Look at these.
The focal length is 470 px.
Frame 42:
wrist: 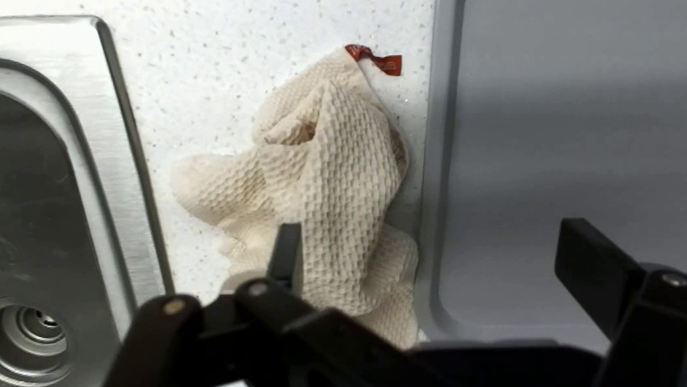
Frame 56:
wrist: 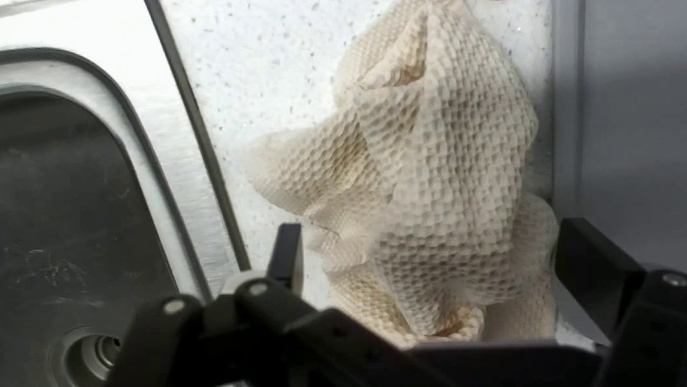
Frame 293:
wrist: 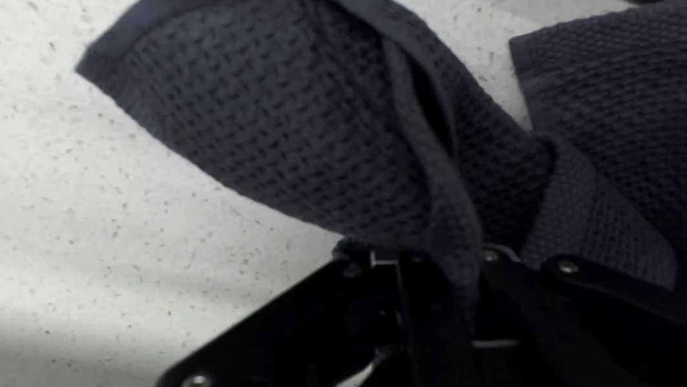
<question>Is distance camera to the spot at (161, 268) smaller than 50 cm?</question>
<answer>yes</answer>
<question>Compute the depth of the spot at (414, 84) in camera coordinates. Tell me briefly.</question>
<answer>13.2 cm, roughly.</answer>
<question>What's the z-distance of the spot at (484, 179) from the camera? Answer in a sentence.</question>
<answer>The spot at (484, 179) sits about 14.8 cm away.</answer>
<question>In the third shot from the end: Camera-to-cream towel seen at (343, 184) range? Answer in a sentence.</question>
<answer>I'd say 24.7 cm.</answer>
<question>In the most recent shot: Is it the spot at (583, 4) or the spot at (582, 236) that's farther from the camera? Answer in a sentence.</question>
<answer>It's the spot at (583, 4).</answer>
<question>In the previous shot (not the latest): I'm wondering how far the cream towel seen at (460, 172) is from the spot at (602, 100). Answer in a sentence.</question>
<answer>I get 11.9 cm.</answer>
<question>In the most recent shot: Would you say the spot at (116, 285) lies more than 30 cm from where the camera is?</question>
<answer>no</answer>
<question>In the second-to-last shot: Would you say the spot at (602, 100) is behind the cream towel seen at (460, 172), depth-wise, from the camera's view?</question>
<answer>yes</answer>
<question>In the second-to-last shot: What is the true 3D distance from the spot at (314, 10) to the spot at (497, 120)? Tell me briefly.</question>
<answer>11.1 cm</answer>
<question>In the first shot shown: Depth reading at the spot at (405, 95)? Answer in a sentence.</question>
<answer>The camera is 30.2 cm from the spot at (405, 95).</answer>
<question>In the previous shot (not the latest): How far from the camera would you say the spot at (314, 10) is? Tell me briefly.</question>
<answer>24.0 cm from the camera.</answer>
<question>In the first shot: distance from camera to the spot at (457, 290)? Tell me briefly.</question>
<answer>35.3 cm.</answer>
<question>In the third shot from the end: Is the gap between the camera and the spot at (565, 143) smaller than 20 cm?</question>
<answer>no</answer>
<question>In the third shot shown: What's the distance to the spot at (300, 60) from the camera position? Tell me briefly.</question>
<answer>About 12.6 cm from the camera.</answer>
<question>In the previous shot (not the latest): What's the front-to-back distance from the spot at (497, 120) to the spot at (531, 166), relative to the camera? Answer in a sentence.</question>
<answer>The gap is 7.4 cm.</answer>
